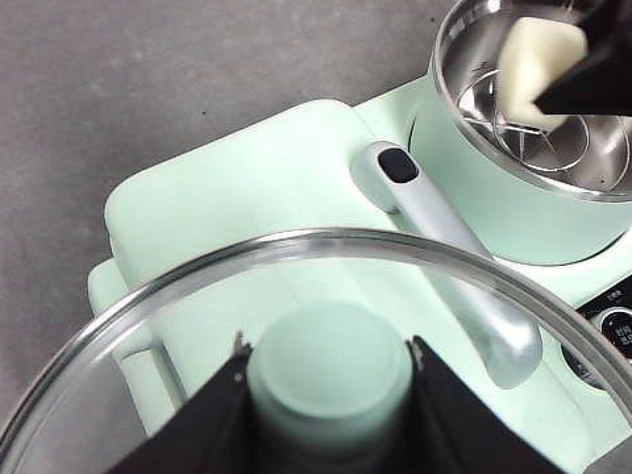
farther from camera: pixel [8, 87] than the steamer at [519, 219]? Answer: Yes.
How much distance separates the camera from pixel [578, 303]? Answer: About 35.5 centimeters.
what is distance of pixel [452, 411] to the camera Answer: About 9.0 centimeters.
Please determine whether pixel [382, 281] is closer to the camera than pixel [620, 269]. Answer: Yes.
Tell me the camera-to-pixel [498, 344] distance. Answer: About 27.7 centimeters.
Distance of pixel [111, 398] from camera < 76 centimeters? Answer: Yes.
